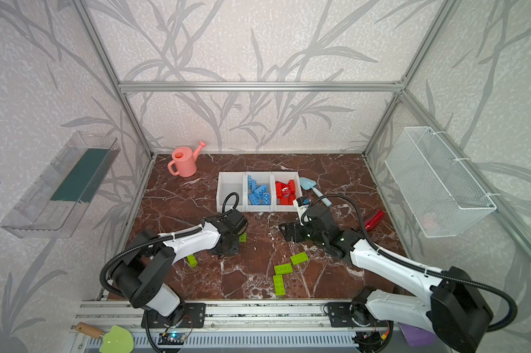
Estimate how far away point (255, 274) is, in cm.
83.7
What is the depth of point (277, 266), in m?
0.859
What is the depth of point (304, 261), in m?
0.866
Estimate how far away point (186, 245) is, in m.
0.521
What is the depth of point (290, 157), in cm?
121.8
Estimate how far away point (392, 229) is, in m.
0.955
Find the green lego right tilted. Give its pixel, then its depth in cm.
(299, 258), 86.8 cm
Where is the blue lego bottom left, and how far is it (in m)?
(255, 199), 1.025 m
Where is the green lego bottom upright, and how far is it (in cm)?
(280, 288), 79.3 cm
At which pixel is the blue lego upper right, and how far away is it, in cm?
(265, 198), 99.9 cm
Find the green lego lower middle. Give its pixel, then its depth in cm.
(282, 268), 83.9 cm
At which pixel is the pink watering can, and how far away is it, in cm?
(183, 163), 106.7 cm
